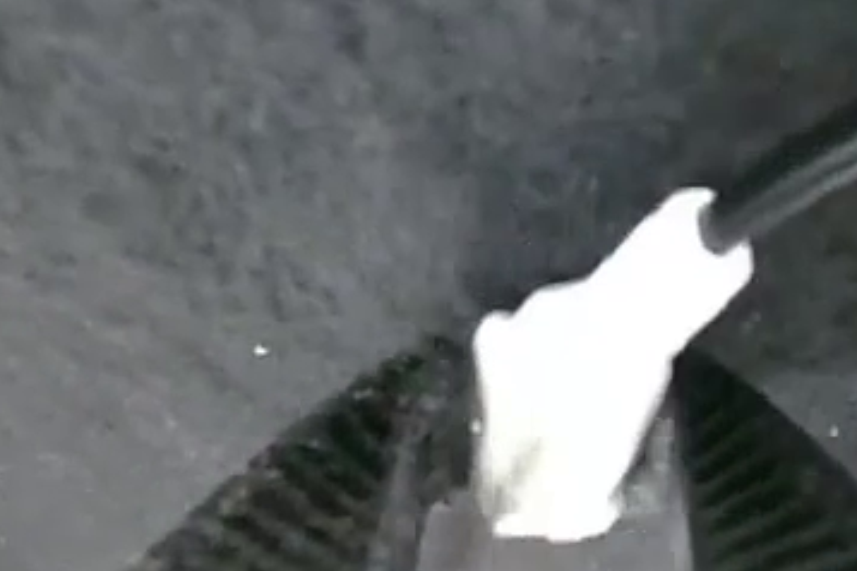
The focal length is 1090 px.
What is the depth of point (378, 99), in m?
0.097
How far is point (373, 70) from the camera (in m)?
0.095
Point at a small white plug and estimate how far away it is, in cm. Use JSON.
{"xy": [570, 389], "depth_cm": 11.4}
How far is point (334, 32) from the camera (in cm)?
9.1
